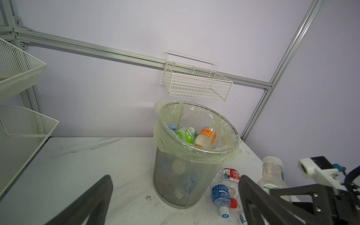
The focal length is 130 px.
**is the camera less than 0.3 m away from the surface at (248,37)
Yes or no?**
No

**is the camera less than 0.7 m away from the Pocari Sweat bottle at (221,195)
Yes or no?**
Yes

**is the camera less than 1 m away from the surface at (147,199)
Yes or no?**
Yes

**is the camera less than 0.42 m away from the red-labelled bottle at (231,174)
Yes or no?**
No

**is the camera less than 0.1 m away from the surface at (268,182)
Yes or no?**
No

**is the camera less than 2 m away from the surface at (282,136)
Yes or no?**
Yes

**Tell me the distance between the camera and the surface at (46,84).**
Roughly 0.500 m from the viewpoint.

